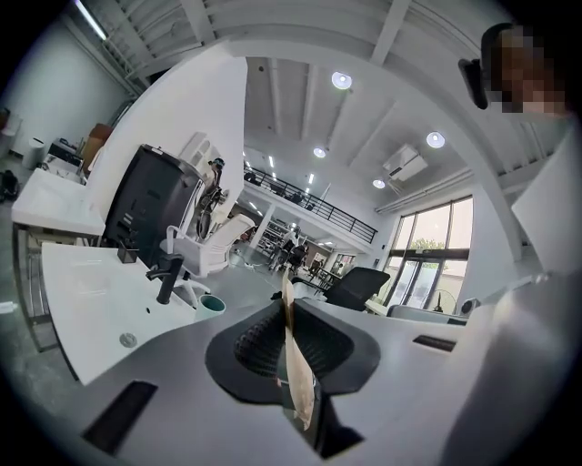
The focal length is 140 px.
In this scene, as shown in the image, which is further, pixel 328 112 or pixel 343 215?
pixel 343 215

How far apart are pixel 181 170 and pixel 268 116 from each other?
622.3cm

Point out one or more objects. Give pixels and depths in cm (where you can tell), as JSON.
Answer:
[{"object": "cup", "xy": [213, 304], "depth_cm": 35.2}, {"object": "pack", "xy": [295, 382]}]

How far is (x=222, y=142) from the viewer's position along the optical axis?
2428 millimetres

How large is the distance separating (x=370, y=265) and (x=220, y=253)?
6109mm

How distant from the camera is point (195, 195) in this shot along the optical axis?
1.16 m

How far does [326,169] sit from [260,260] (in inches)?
201.31

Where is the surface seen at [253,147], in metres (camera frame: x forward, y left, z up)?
(6.503, 1.904, 4.535)

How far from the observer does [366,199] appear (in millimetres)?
6322

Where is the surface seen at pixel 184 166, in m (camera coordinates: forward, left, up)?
(0.850, 0.815, 0.520)

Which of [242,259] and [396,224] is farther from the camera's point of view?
[396,224]

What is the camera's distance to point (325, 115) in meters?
4.23

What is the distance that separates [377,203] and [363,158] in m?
2.48

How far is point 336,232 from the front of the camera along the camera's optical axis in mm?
6007

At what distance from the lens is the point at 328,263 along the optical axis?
258.82 inches

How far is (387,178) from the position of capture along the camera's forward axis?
4.80m

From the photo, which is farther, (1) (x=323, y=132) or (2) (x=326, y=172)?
(2) (x=326, y=172)

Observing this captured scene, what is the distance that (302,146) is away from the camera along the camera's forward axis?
18.851ft
